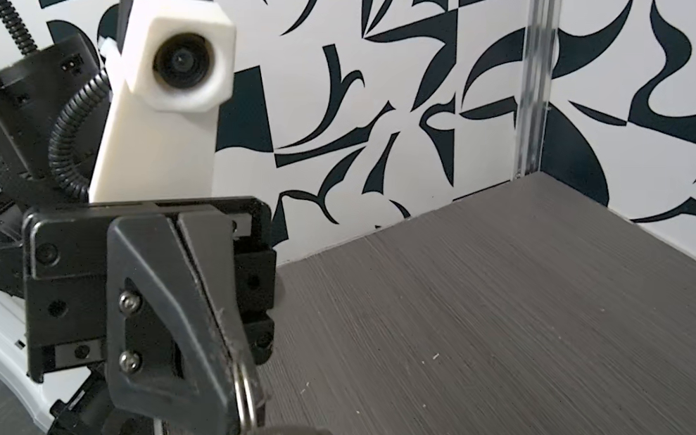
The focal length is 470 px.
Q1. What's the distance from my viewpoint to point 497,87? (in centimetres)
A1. 88.3 cm

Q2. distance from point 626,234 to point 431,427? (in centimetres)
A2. 43.0 cm

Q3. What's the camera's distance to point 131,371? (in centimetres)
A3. 15.9 cm

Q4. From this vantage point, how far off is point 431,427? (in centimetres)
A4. 54.5 cm

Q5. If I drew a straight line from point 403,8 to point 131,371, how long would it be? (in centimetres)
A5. 69.0 cm

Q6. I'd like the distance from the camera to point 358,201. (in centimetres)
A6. 86.9 cm

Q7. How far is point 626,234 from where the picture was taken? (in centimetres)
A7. 78.0 cm

